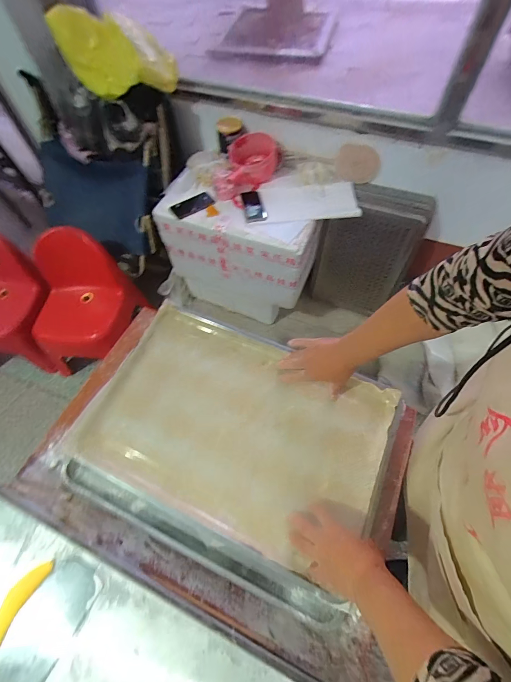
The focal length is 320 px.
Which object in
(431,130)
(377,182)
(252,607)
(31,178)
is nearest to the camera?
(252,607)

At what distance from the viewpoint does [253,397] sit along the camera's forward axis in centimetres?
68.8

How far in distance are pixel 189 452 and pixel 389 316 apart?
457 mm

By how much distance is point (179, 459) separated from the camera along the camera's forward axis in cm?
63.3

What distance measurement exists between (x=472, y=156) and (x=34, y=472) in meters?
1.516

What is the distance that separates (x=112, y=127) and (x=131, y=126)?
65mm

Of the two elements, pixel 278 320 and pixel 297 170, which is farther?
pixel 278 320

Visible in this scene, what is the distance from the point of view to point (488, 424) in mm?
230

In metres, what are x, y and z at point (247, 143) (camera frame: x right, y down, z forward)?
(-0.030, -0.750, 1.202)

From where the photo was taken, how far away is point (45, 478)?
2.128 feet

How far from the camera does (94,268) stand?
1411mm

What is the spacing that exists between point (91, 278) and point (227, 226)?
74.0cm

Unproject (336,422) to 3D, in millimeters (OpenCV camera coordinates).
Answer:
(167, 169, 656)

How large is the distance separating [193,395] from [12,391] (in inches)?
50.12

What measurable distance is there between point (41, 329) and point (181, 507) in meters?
1.120

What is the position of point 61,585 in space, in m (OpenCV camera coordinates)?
(-0.292, 0.368, 0.477)

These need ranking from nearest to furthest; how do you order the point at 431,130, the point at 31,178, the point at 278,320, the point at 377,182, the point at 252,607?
1. the point at 252,607
2. the point at 431,130
3. the point at 377,182
4. the point at 278,320
5. the point at 31,178

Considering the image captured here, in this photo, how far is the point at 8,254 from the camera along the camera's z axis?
1.329m

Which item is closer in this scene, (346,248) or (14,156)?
(346,248)

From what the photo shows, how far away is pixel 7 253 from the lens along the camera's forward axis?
1.325 meters

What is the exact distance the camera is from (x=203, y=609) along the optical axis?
0.533 meters

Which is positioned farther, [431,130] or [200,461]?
[431,130]

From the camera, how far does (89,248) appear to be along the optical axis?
1.325m
